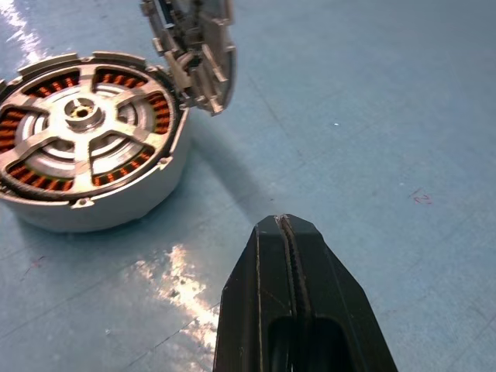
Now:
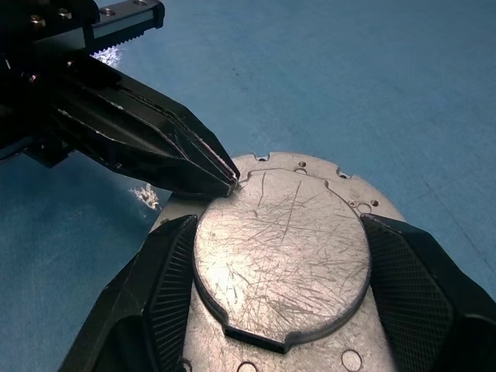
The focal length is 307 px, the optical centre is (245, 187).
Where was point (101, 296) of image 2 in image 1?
on the gripper
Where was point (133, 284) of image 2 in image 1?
on the gripper
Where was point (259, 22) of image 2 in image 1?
out of view
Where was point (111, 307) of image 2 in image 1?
on the gripper
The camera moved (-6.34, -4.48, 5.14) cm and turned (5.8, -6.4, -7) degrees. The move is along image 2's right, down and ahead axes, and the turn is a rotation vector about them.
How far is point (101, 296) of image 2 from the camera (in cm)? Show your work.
Match in image 1: it moves with the camera, so can't triangulate
Estimated depth ≈ 6.5 cm
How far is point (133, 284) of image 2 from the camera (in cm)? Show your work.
Match in image 1: it moves with the camera, so can't triangulate
Estimated depth ≈ 6.6 cm
